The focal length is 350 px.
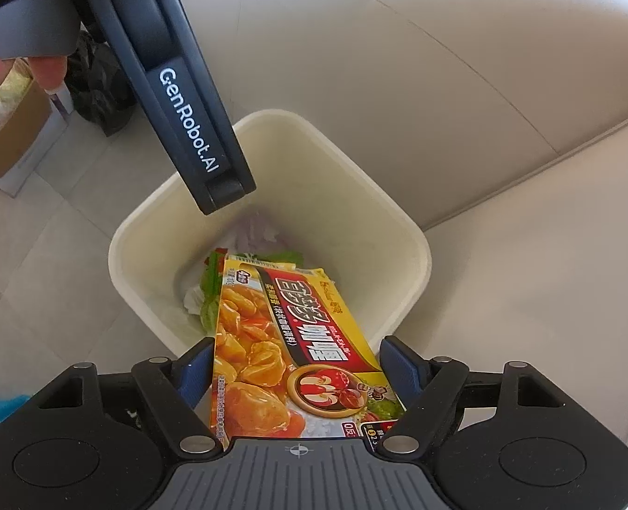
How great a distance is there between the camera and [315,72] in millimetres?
312

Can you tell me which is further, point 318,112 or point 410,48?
point 318,112

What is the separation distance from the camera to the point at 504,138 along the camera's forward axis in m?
0.249

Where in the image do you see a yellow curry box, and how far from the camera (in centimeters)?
(295, 347), 13.2 centimeters

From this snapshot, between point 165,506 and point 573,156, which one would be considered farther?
point 573,156

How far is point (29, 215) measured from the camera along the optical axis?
621 mm

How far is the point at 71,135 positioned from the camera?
670 mm

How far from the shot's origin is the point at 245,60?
1.142 feet

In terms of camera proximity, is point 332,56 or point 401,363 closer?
point 401,363

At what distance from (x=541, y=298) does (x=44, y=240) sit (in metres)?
0.892

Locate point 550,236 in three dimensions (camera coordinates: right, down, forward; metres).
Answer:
(0.209, -0.017, 0.257)

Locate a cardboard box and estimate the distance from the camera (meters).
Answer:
(16, 133), 0.509 meters

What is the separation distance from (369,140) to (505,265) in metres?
0.191

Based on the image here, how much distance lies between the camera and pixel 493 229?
340 millimetres

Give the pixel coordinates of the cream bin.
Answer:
(416, 259)

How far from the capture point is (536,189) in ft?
0.873

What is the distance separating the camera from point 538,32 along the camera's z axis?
0.509ft

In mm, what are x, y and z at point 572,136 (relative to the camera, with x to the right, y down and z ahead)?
(198, -91, 200)

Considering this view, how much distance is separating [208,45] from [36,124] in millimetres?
539

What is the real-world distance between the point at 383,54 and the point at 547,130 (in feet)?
0.482
